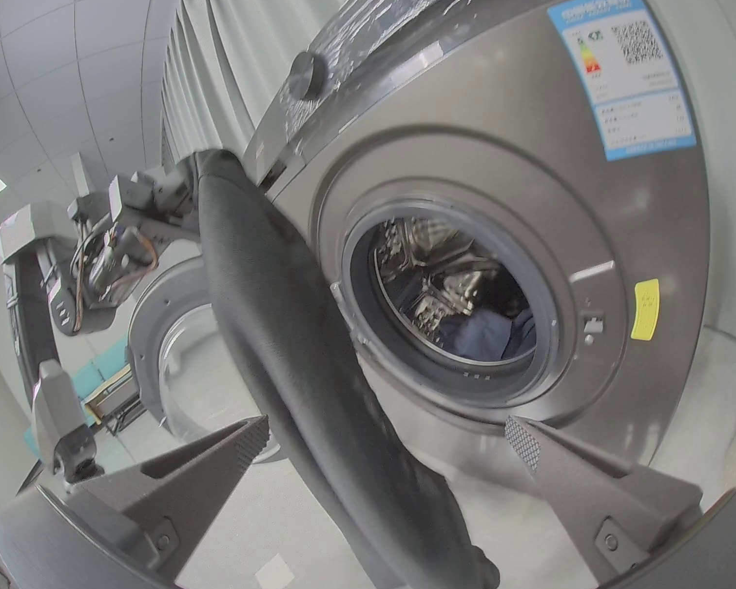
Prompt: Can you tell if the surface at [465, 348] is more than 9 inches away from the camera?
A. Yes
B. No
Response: A

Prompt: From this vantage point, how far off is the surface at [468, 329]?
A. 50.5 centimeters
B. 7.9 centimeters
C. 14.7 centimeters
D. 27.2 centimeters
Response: A

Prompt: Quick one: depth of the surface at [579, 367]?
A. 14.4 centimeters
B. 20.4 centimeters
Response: B

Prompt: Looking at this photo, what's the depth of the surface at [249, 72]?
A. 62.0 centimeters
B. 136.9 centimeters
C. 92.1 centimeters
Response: C

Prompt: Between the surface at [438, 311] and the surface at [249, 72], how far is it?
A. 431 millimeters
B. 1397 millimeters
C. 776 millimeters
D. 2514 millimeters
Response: B

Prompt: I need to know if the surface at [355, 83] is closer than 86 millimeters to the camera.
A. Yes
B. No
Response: B

